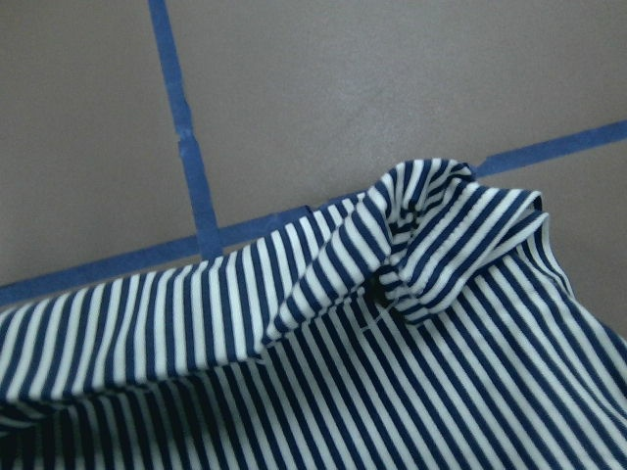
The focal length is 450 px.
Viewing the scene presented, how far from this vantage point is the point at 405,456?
0.17 metres

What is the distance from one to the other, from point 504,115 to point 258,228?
0.14 metres

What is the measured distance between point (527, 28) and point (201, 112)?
184 millimetres

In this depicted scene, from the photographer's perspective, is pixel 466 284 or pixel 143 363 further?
pixel 466 284

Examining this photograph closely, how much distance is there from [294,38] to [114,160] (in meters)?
0.12

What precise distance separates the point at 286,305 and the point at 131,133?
12.9cm

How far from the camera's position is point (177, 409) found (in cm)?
18.1

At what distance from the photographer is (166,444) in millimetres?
176

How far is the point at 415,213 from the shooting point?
191mm

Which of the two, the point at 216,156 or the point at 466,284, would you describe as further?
the point at 216,156

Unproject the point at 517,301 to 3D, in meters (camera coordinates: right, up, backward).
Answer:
(0.083, -0.028, -0.186)

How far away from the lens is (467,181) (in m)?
0.20

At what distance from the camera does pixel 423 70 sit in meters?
0.24

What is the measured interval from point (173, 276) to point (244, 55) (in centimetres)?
13.0

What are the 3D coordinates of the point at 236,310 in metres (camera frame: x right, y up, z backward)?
(-0.031, -0.031, -0.182)

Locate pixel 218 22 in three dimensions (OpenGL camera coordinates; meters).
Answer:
(-0.055, 0.121, -0.260)

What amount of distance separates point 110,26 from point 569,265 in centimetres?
27.3

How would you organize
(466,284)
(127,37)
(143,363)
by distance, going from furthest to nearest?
(127,37)
(466,284)
(143,363)

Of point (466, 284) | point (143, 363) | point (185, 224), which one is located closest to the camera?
point (143, 363)

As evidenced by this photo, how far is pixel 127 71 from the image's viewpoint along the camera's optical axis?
24.8 cm

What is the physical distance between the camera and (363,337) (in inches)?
7.39

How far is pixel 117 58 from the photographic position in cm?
25.2

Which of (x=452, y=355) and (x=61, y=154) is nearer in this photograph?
(x=452, y=355)
